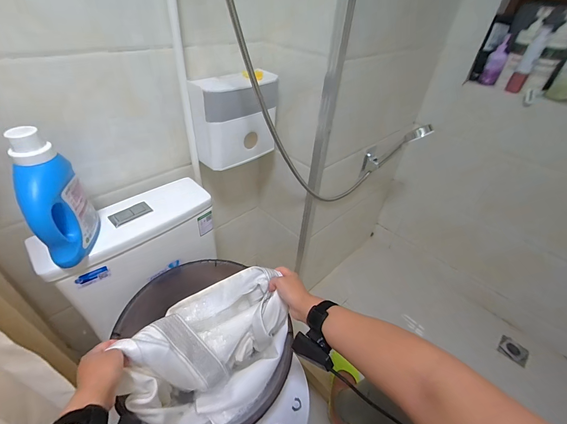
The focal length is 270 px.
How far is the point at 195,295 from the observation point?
1.996 feet

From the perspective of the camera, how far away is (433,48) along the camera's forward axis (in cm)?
117.3

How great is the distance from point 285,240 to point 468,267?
2.952 ft

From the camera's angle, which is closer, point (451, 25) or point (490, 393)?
point (490, 393)

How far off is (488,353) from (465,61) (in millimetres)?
1241

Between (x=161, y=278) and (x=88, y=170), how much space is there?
0.979 feet

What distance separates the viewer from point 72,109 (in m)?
0.562

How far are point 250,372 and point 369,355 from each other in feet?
1.100

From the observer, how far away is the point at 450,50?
1128 millimetres

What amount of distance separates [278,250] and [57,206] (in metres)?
0.825

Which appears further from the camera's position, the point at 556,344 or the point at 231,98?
the point at 556,344

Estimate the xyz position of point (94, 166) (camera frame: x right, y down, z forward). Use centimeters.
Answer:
(-43.6, -10.6, 63.5)

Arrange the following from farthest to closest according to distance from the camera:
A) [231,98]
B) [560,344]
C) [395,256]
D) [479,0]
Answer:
[395,256], [560,344], [479,0], [231,98]

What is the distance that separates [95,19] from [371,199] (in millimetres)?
1385

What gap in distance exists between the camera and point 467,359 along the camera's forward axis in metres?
1.252

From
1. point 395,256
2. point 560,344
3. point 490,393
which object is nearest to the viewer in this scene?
point 490,393

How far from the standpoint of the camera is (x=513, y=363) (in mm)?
1165

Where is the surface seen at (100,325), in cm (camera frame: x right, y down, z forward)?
(-43.3, 26.9, 65.1)

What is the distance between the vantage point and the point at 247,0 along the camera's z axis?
0.741m

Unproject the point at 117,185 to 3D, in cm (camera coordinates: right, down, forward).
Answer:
(-41.7, -6.6, 68.9)

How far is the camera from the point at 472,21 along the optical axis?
103.8cm

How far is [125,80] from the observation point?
23.64 inches

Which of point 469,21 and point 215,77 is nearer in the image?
point 215,77
